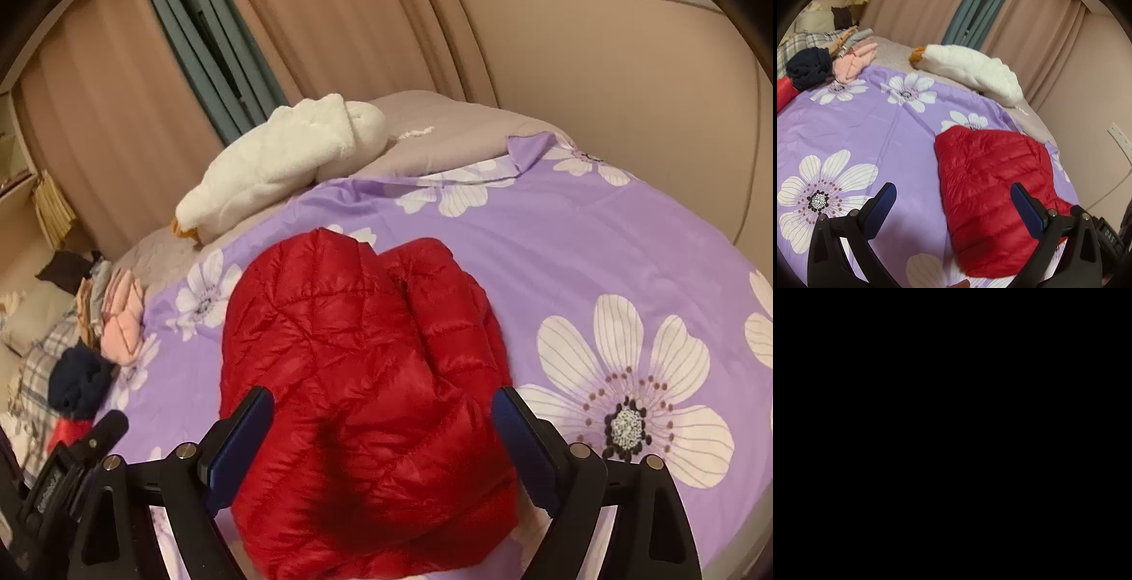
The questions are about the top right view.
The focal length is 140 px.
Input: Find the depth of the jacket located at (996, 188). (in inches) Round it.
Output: Approximately 7 in.
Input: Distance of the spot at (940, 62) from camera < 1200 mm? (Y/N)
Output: Y.
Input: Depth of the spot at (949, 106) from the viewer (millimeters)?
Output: Approximately 506 mm.
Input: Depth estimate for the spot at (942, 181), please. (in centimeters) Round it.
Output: Approximately 24 cm.
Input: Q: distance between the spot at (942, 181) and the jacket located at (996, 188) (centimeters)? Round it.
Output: Approximately 10 cm.
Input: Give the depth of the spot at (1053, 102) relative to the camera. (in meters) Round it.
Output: Approximately 1.12 m.
